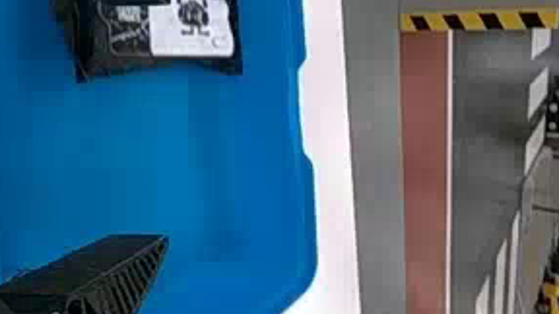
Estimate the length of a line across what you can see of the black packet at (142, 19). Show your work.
Physical span: about 12.1 cm
Edge pixels: (62, 23), (238, 16)
Span in the image = sqrt((238 - 62)^2 + (23 - 16)^2) = 176 px
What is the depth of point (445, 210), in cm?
345.1
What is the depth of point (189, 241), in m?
0.360
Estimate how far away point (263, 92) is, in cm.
35.4
